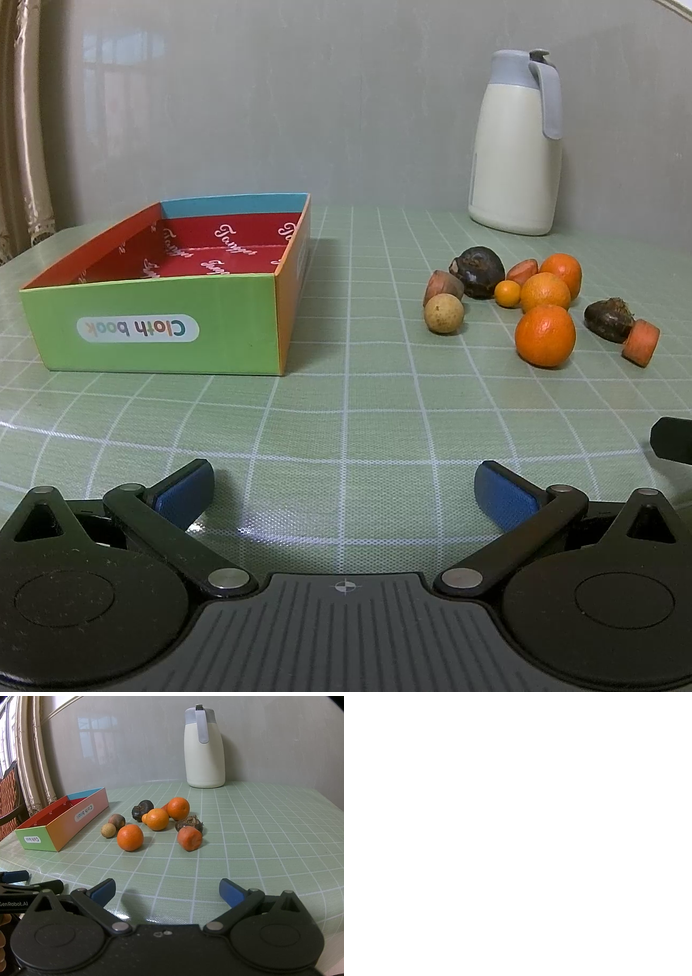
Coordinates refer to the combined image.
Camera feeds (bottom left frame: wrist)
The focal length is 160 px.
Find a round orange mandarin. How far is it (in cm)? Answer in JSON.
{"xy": [130, 837], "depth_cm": 22.0}
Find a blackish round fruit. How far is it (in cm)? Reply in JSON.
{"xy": [142, 810], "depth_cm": 31.3}
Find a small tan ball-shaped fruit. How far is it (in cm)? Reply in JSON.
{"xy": [108, 830], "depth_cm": 27.0}
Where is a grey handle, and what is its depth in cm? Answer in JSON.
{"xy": [202, 730], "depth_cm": 34.0}
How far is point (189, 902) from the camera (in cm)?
14.8
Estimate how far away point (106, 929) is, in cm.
5.4
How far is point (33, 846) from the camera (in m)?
0.27
